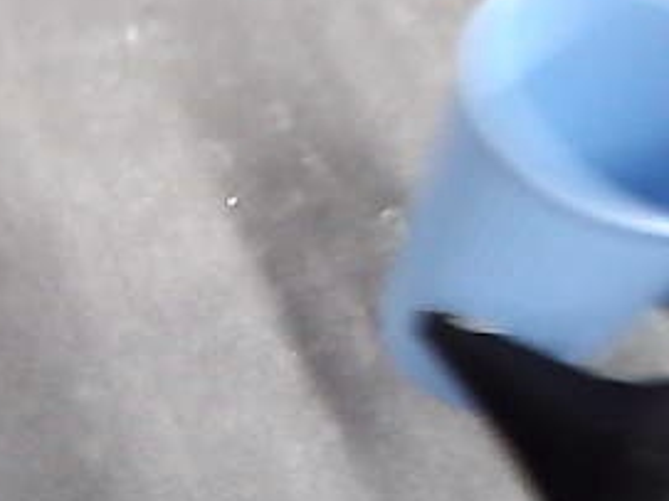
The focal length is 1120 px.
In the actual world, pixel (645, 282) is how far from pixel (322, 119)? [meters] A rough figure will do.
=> 0.23 m.
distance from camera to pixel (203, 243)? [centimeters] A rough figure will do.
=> 44 cm.
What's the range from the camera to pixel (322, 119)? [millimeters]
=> 500 mm.
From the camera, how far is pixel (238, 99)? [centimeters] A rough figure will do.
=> 49 cm.
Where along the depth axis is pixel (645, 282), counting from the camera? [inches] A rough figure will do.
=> 12 in.
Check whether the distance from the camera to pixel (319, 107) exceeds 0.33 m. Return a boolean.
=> True
